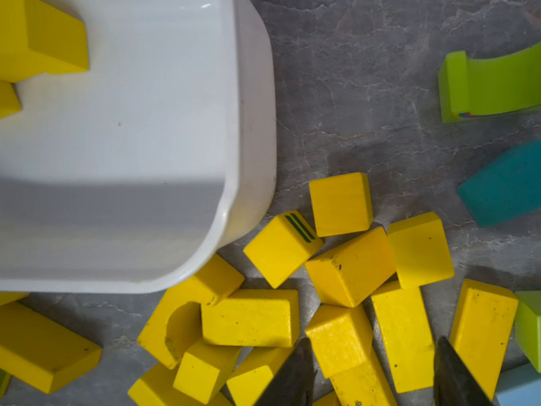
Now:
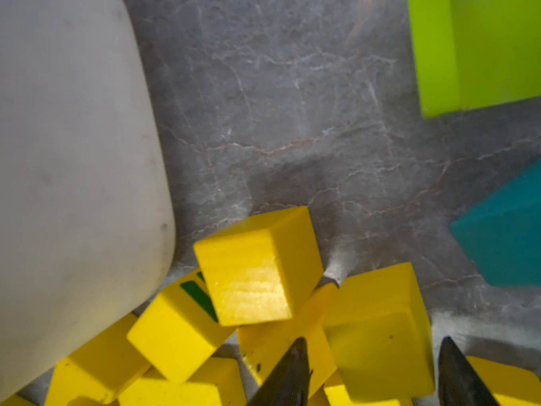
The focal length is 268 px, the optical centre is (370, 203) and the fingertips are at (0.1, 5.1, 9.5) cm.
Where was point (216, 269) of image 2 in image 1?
[320, 197]
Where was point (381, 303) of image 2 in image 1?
[421, 221]
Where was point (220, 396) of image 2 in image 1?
[290, 309]
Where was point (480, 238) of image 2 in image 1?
[475, 192]
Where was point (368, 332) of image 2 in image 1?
[416, 235]
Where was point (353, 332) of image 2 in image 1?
[405, 235]
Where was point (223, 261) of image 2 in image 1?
[326, 192]
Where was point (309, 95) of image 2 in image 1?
[375, 105]
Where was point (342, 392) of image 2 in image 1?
[384, 297]
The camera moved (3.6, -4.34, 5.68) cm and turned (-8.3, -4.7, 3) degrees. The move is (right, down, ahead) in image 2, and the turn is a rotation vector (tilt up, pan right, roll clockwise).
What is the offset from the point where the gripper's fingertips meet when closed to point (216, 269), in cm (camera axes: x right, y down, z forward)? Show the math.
Same point in image 1: (320, 197)
Lens distortion: small
Corrected for the turn = (320, 197) rotated by (8.3, 4.7, -3) degrees = (341, 160)
Shift in x = 341 - 216 = 125 px
Pixels from centre = 341 - 370 = -29 px
Depth = (focal length · move right - pixels from centre · move ahead) / shift = (268 · 3.6 - (-29) · 5.68) / 125 = (964.8 - (-164.72)) / 125 = 1129.52 / 125 = 9.0 cm
Right of the camera = (x - centre x) · depth / focal length = (216 - 370) · 9.0 / 268 = -5.2 cm
Down from the camera = (y - centre y) · depth / focal length = (269 - 203) · 9.0 / 268 = 2.2 cm
From the fingertips = (right, down, depth) - fingertips = (-5.2, 2.2, 9.0) - (0.1, 5.1, 9.5) = (-5.3, -2.9, -0.5) cm
If I closed now, would that point be between the fingertips? no
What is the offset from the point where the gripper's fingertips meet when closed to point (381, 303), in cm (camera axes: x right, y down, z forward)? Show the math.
Same point in image 1: (421, 221)
Lens distortion: small
Corrected for the turn = (421, 221) rotated by (8.3, 4.7, -3) degrees = (444, 179)
Shift in y = 179 - 303 = -124 px
Pixels from centre = 179 - 203 = -24 px
Depth = (focal length · move down - pixels from centre · move ahead) / shift = (268 · (-4.34) - (-24) · 5.68) / (-124) = (-1163.12 - (-136.32)) / (-124) = -1026.8 / (-124) = 8.3 cm
Right of the camera ≈ 0.3 cm
Down from the camera ≈ 2.9 cm
From the fingertips = (right, down, depth) - fingertips = (0.3, 2.9, 8.3) - (0.1, 5.1, 9.5) = (0.2, -2.2, -1.2) cm
If I closed now, would that point be between the fingertips? no
